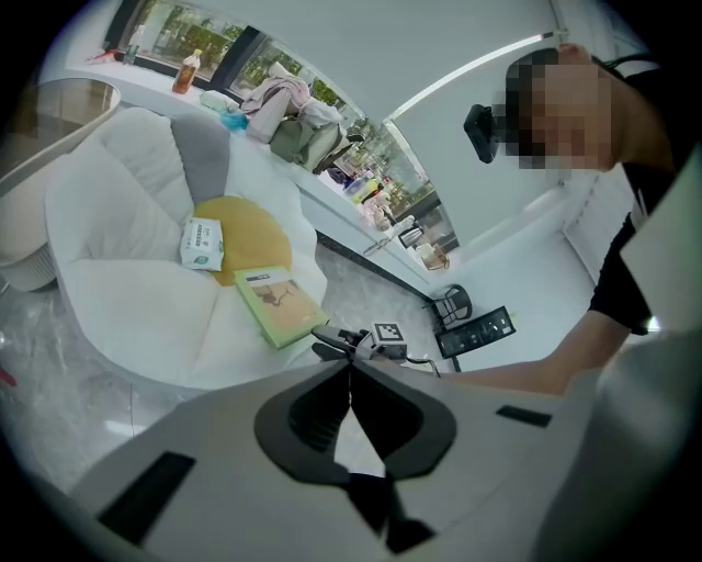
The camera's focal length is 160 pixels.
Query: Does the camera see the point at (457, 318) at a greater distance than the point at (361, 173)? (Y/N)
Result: Y
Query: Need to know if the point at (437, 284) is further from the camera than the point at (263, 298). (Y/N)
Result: Y
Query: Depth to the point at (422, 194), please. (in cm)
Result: It's roughly 138.4 centimeters from the lens.
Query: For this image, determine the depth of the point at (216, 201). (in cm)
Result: 47.3 centimeters or so.
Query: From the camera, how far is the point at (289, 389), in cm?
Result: I'd say 6.7 centimeters.
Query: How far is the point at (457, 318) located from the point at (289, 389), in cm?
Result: About 282.5 centimeters apart.
